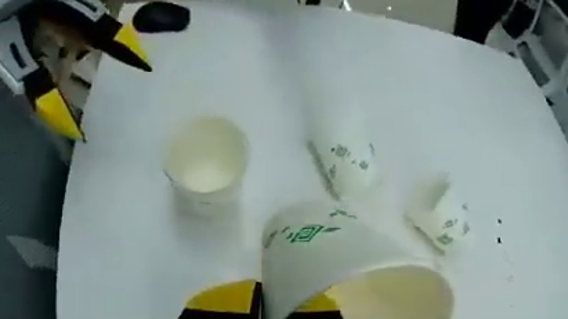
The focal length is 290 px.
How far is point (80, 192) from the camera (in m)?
0.283
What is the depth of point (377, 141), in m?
0.382
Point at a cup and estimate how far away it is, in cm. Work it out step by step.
Pixel: (207, 153)
Edges: (165, 167), (245, 167)
Span in pixels = 245 - 165 = 80 px
Actual span ≈ 6.5 cm
Depth = focal length × actual span / span in pixels = 290 × 6.5 / 80 = 23.6 cm
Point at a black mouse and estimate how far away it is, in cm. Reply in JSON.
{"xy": [158, 15], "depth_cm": 43.2}
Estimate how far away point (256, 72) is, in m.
0.416
